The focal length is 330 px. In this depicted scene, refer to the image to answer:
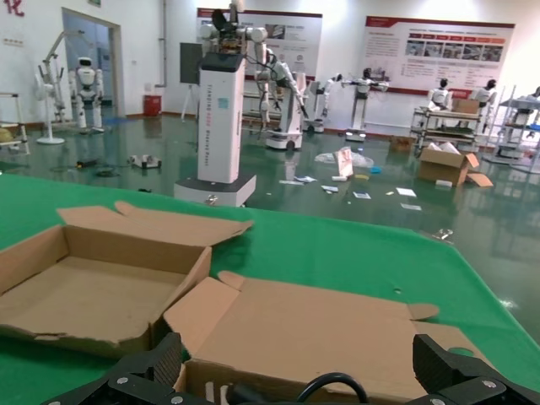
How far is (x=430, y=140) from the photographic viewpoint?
5857 mm

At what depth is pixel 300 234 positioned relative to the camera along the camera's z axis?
2.250 ft

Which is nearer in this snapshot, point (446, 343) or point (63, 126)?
point (446, 343)

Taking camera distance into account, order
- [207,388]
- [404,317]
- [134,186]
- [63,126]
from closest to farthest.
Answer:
1. [207,388]
2. [404,317]
3. [134,186]
4. [63,126]

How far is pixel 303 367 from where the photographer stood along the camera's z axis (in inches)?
11.76

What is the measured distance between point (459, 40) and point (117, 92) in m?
6.519

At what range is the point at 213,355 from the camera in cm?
29.8

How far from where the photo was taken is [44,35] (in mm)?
5022

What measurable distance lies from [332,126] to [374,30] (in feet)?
6.345

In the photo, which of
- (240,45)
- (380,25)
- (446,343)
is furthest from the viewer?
(380,25)

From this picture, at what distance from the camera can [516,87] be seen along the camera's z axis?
6.007m

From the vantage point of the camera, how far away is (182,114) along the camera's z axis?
7034 millimetres

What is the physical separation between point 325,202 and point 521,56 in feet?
17.785

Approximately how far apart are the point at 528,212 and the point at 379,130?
355.7 cm

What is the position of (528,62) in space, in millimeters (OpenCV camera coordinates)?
(4619, -2564, 5881)

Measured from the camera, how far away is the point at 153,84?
22.619 ft

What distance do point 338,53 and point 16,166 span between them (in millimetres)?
5633

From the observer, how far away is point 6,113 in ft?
14.385

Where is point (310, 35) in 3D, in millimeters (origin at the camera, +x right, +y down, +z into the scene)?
(749, -3324, 6444)

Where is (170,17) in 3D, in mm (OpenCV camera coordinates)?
(-2056, -3814, 6670)

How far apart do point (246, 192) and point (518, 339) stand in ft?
7.958

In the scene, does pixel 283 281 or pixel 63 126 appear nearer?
pixel 283 281

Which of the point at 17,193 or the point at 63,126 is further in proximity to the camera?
the point at 63,126
